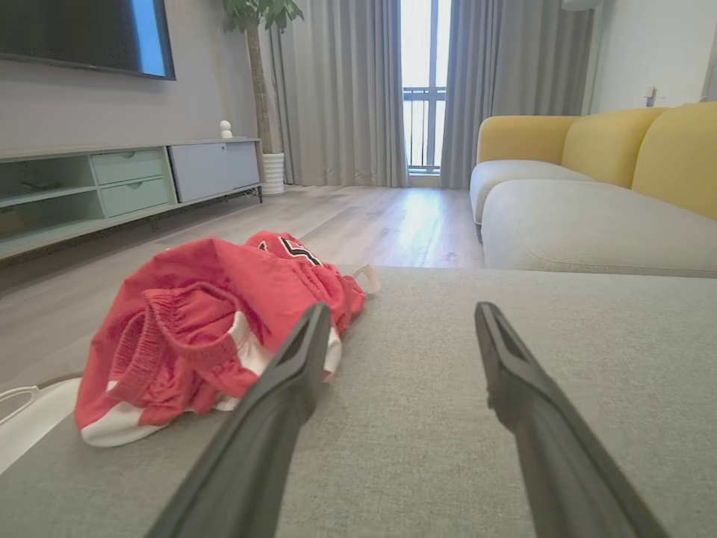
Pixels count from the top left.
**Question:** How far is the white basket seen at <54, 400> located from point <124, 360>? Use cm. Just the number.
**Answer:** 57.3

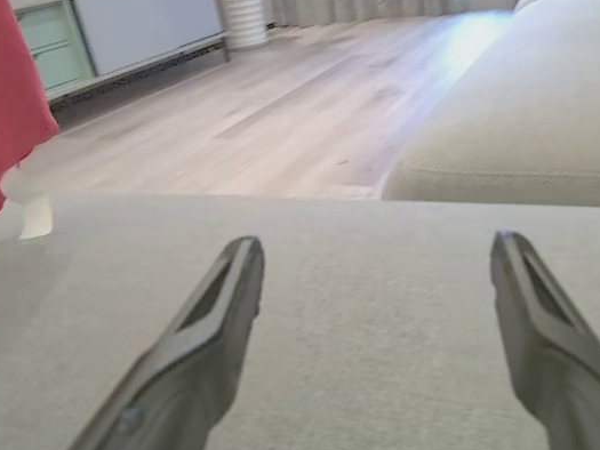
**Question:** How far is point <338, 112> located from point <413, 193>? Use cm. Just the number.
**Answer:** 144.0

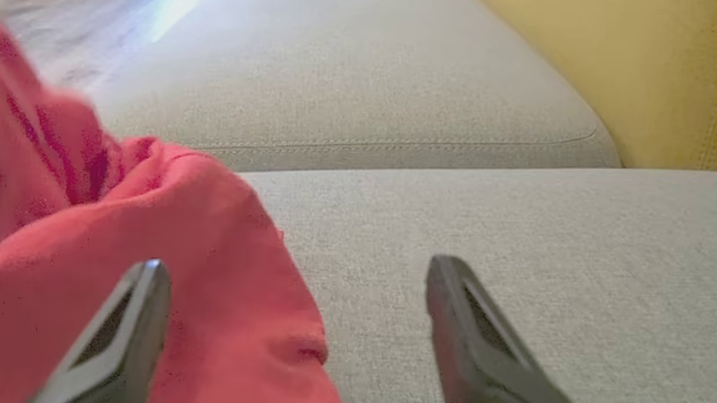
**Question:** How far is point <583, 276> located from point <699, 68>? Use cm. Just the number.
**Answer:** 34.7

